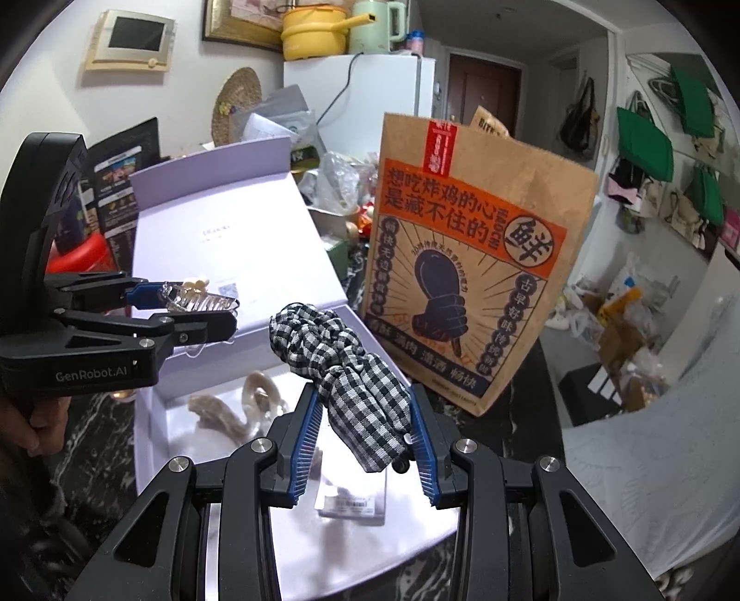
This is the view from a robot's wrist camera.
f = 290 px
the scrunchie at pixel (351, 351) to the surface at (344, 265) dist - 29.0 centimetres
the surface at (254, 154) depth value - 31.1 centimetres
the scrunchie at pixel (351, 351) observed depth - 11.8 centimetres
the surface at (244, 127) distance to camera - 46.3 centimetres
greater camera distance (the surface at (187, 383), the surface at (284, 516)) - the surface at (187, 383)
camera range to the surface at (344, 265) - 39.4 centimetres
